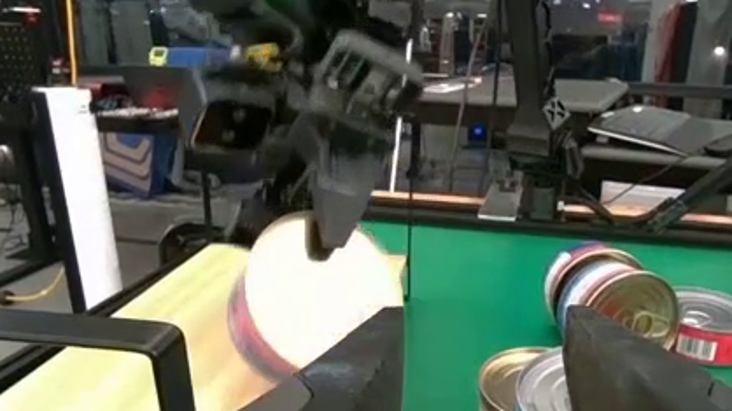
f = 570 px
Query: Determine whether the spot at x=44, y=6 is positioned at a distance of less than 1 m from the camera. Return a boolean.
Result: False
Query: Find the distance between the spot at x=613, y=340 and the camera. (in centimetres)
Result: 8.2 cm
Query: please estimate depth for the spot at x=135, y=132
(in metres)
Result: 2.172 m
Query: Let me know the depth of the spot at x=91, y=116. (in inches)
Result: 77.4 in
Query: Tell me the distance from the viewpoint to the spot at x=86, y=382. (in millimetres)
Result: 359 mm
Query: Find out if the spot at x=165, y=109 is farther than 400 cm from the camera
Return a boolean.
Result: False
